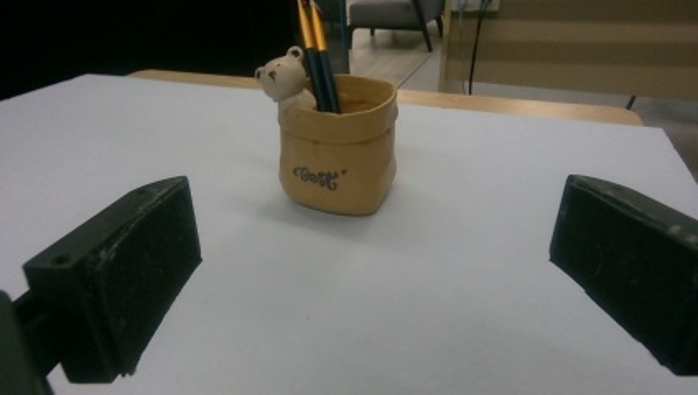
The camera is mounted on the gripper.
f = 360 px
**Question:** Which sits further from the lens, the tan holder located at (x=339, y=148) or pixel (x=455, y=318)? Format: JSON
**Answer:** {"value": "tan holder located at (x=339, y=148)"}

